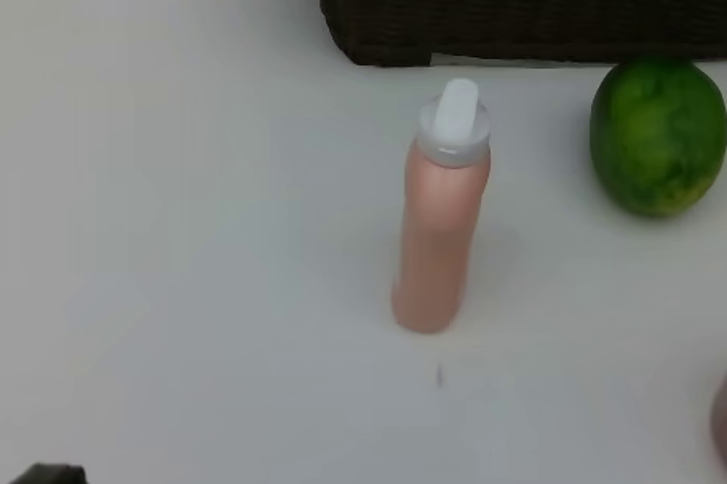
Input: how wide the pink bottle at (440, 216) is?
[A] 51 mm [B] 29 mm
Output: [B]
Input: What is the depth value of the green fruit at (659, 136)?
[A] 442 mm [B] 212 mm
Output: [A]
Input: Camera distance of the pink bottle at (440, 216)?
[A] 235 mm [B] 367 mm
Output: [B]
